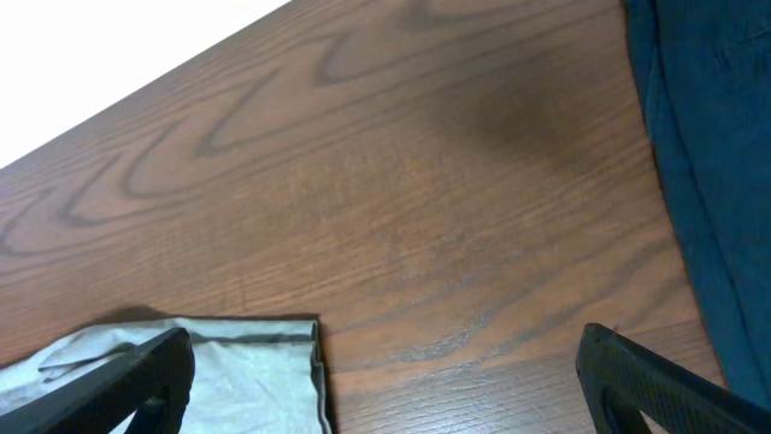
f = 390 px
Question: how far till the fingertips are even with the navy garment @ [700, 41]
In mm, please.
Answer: Approximately 185 millimeters.

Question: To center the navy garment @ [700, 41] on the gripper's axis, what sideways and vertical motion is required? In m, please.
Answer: Shift 0.190 meters to the right and 0.070 meters up.

